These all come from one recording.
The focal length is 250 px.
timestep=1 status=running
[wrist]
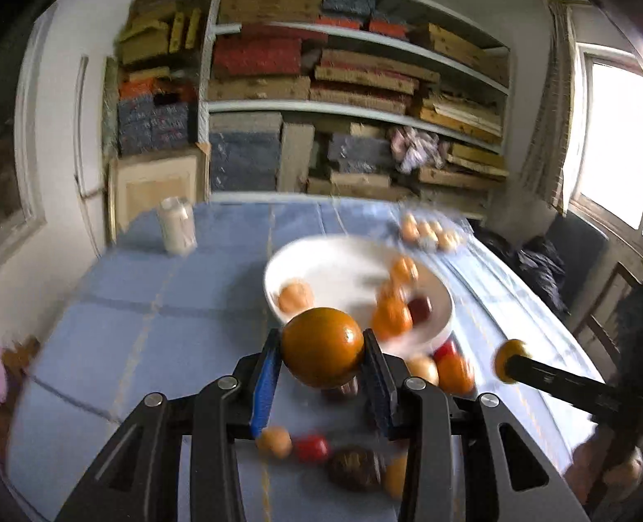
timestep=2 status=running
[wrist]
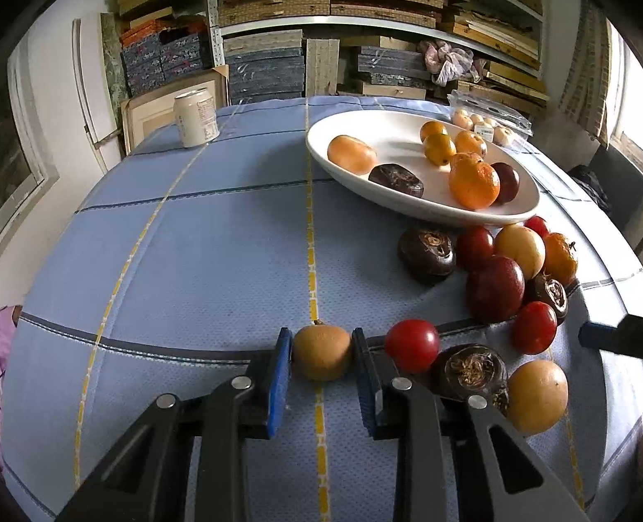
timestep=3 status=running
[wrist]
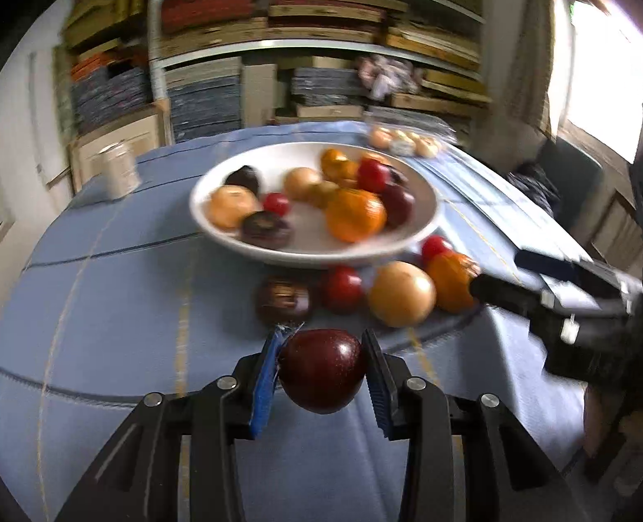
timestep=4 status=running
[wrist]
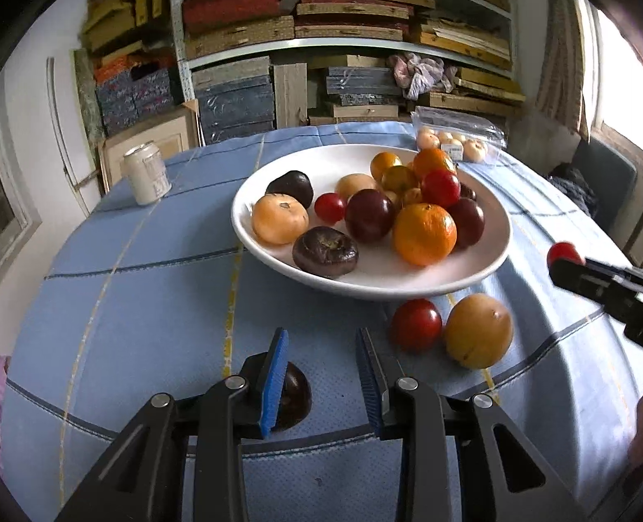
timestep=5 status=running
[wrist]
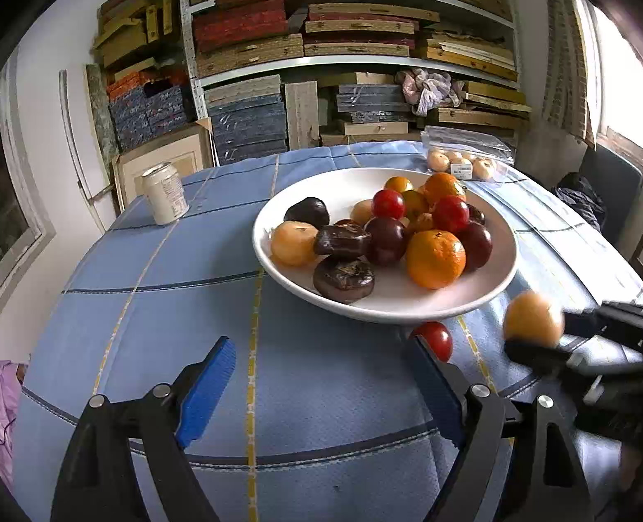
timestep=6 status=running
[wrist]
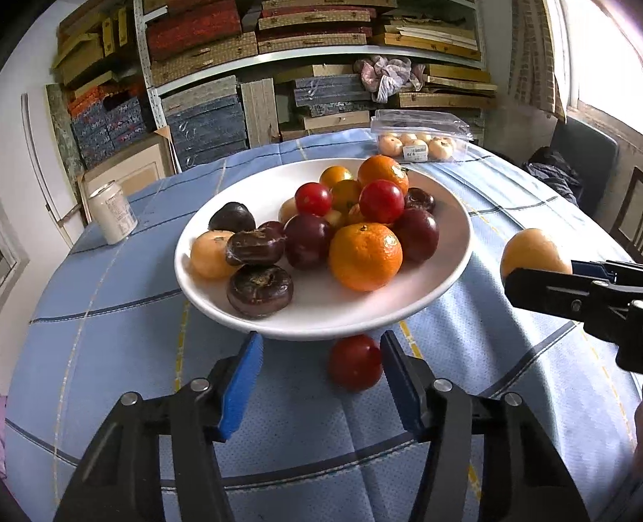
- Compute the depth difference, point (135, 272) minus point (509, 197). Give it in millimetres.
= -37
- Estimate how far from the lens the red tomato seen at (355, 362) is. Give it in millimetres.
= 119
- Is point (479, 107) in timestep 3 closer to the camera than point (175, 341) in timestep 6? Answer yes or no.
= no
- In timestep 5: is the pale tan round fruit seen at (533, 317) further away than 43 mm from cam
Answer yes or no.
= yes
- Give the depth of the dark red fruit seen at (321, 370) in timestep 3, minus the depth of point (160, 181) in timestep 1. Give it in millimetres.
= -1018
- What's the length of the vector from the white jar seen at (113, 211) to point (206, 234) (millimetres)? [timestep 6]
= 243
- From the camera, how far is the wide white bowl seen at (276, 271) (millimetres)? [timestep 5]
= 178
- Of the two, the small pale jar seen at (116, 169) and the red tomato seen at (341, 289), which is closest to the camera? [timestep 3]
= red tomato
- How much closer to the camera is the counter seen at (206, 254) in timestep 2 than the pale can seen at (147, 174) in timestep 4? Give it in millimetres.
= 115
